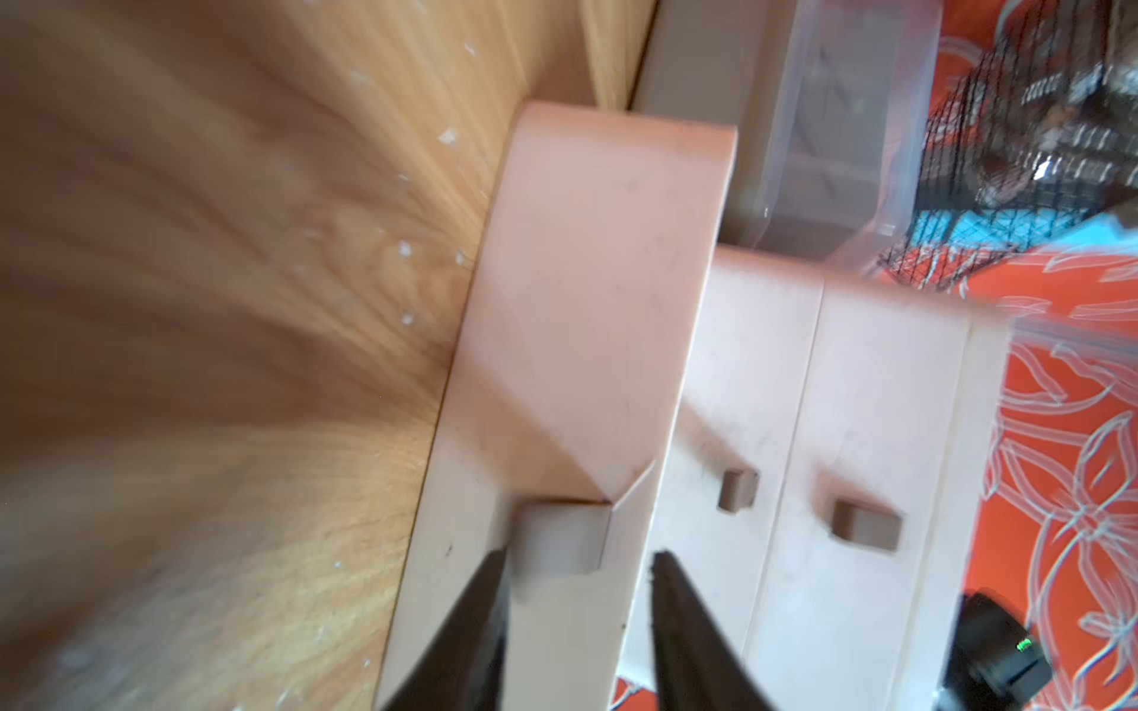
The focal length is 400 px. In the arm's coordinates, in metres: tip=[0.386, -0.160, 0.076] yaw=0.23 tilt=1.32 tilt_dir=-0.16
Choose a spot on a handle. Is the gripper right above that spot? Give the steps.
Handle: at (561, 539)
Where the gripper would land: (362, 502)
Gap right in the image: about 0.010 m
Gap up in the image: about -0.018 m
Image right, in the arm's axes = (cos(yaw), sin(yaw)) = (cos(0.23), sin(0.23)) = (0.974, 0.228)
Image up, in the arm's axes = (-sin(yaw), cos(yaw)) = (-0.228, 0.974)
Move = gap right * image right + gap up * image up = 0.010 * (0.974, 0.228) + (-0.018) * (-0.228, 0.974) = (0.014, -0.015) m
New position = tip + move = (0.386, -0.160) + (0.014, -0.015) = (0.400, -0.175) m
Length of the move = sqrt(0.014^2 + (-0.015)^2) = 0.021 m
Lined up (within 0.02 m)? 0.021 >= 0.02, so no
